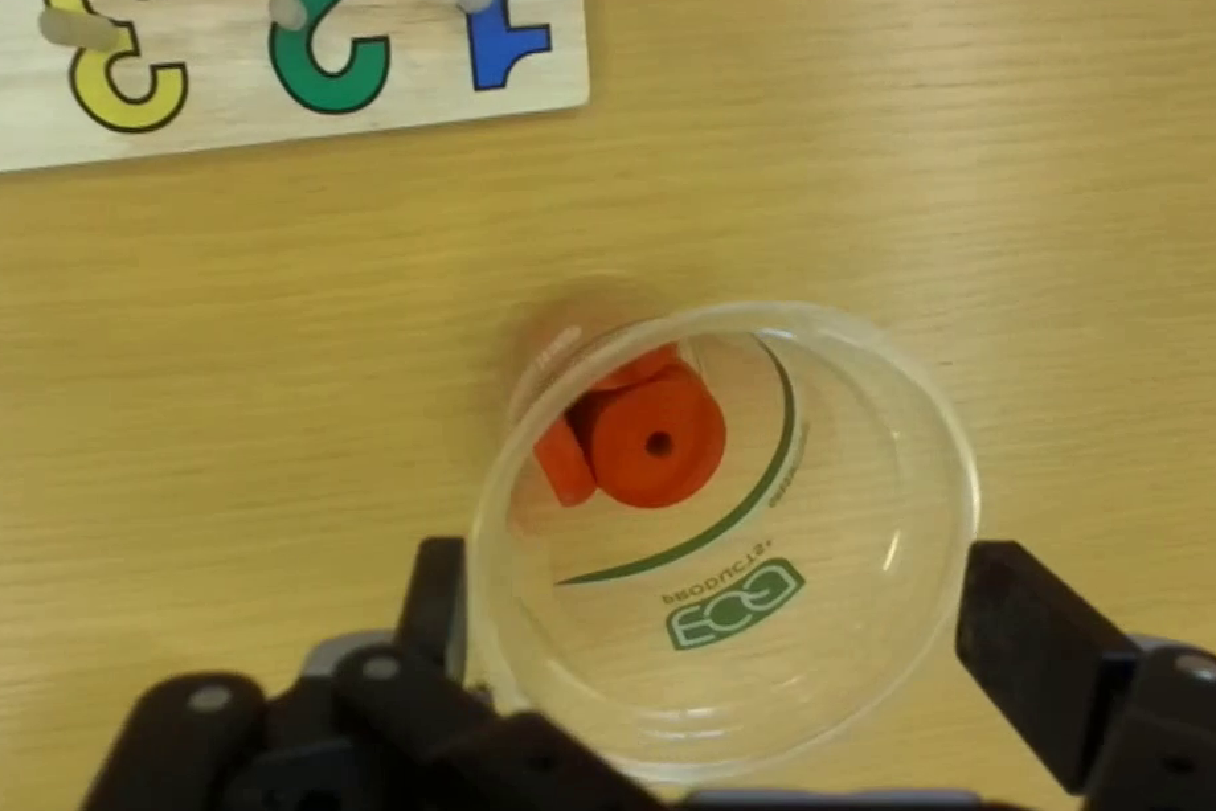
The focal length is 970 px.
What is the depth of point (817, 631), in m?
0.31
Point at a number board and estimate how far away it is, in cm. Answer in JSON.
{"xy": [211, 78], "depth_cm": 22.0}
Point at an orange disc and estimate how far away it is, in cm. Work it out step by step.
Pixel: (652, 426)
Endpoints: (590, 466), (721, 415)
Size in pixels = sqrt((721 - 590)^2 + (466 - 415)^2) = 141 px
Real size: about 3.6 cm
Depth = focal length * real size / size in pixels = 970 * 3.6 / 141 = 24.8 cm
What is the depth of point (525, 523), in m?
0.28
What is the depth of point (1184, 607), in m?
0.34
